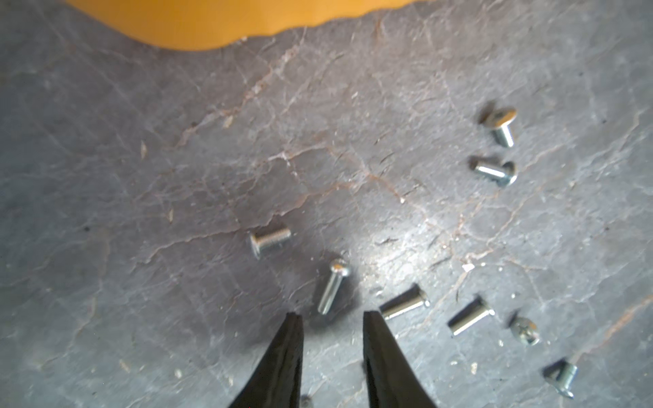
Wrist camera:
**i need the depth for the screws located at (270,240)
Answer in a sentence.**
I'd estimate 93 millimetres.

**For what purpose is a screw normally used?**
A screw is normally used to fasten parts or materials together.

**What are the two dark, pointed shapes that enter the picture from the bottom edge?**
The gripper's fingers

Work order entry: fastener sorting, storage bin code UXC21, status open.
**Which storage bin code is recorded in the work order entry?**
The recorded storage bin code is UXC21.

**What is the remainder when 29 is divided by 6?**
Five

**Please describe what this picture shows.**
Several small metal screws lie scattered on a grey, marble-patterned surface, with dark gripper fingers at the bottom and part of a yellow-orange object at the top.

